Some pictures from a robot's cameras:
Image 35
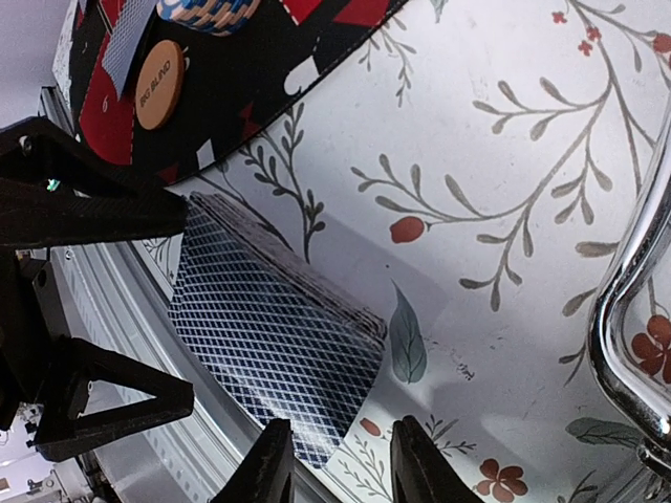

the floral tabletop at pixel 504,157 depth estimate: 8.0 cm
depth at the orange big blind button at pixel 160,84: 15.3 cm
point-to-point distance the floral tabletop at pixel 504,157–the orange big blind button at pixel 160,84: 16.2 cm
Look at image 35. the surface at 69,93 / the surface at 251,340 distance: 35.8 cm
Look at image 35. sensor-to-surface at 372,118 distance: 9.9 cm
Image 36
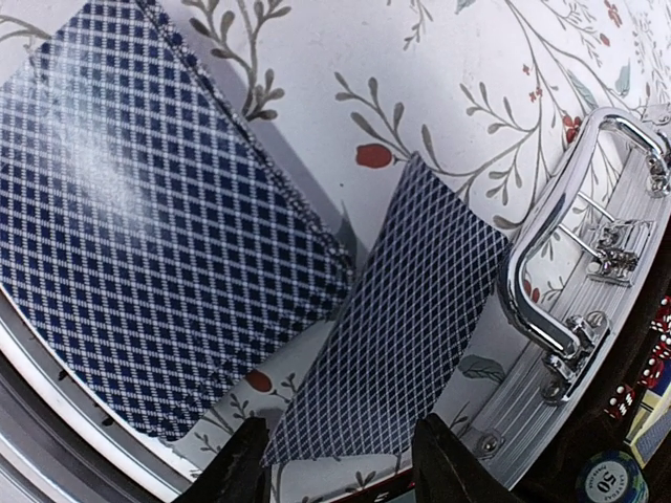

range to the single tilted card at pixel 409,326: 10.1 cm
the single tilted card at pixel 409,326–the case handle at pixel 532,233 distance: 5.1 cm
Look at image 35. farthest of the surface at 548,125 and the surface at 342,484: the surface at 342,484
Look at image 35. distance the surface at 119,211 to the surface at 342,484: 13.1 cm
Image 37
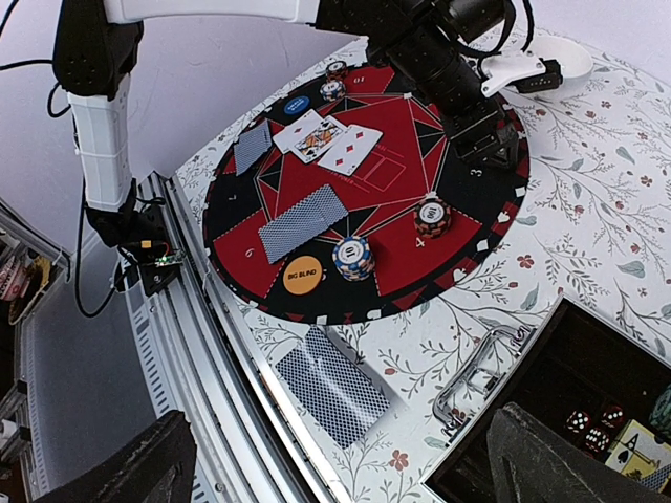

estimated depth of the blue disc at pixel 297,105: 59.3 cm
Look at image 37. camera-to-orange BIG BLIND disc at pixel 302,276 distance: 40.7 cm
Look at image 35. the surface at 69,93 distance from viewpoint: 27.6 cm
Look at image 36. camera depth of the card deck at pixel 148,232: 6.2 cm
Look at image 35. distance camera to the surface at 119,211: 8.6 cm
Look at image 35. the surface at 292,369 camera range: 9.9 cm
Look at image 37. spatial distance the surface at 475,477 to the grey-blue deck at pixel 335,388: 15.1 cm
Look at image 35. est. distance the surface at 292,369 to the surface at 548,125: 9.5 cm
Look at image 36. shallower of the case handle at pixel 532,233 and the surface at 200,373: the surface at 200,373
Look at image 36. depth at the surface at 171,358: 6.8 cm
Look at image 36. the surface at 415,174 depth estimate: 9.9 cm
